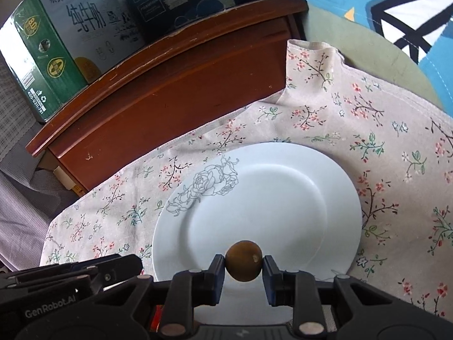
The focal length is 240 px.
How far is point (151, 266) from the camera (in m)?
0.23
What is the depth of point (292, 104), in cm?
31.5
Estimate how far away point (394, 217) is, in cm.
17.5
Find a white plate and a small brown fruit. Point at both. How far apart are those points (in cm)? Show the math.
White plate: at (284, 197), depth: about 22.7 cm
Small brown fruit: at (244, 255), depth: about 13.7 cm
Difference across the image: about 5.5 cm
Depth difference = 22.7 - 13.7 = 9.0 cm
Distance = sqrt(difference across the image^2 + depth difference^2) = sqrt(5.5^2 + 9.0^2) = 10.5 cm
